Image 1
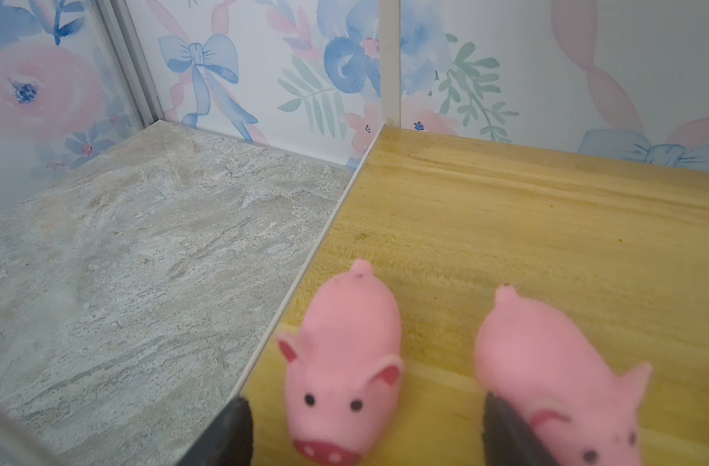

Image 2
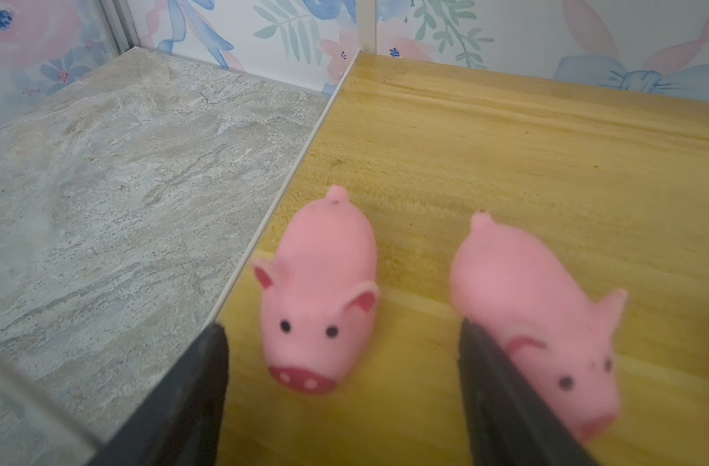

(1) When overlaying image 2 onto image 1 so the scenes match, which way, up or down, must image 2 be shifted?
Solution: Down
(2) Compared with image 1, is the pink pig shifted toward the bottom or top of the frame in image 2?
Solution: Top
